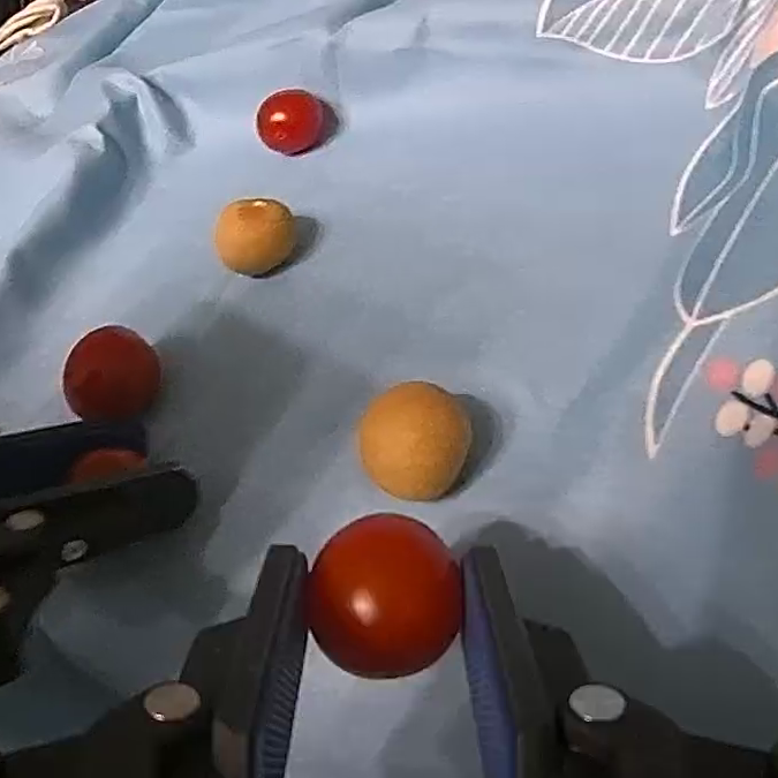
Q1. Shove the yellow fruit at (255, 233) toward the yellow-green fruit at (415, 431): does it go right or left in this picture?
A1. right

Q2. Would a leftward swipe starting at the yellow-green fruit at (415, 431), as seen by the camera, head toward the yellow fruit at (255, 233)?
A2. yes

